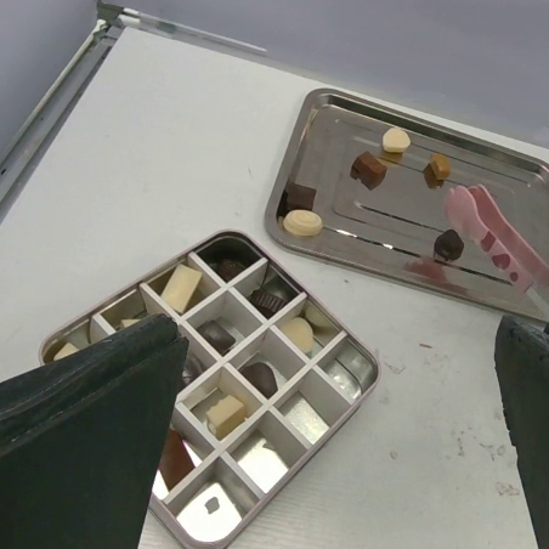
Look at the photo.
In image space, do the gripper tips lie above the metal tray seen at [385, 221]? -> No.
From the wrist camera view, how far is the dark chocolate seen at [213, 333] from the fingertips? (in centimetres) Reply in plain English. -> Approximately 28.6 centimetres.
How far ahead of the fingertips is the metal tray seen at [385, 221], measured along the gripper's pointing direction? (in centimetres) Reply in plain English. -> It's 31.7 centimetres.
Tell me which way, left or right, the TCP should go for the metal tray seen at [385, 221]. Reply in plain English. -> Looks like right.
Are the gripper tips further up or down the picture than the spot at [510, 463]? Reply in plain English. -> In the picture, the gripper tips appear further up.
